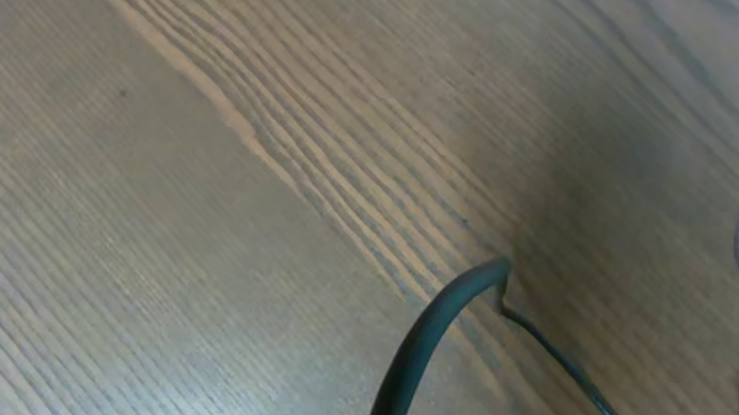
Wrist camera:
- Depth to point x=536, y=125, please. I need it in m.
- roughly 0.341 meters
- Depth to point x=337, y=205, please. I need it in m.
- roughly 0.324 meters
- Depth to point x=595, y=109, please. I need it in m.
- roughly 0.346 meters
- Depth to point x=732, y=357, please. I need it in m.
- roughly 0.307 meters
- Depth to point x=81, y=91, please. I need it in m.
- roughly 0.338 meters
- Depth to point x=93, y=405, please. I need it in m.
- roughly 0.290 meters
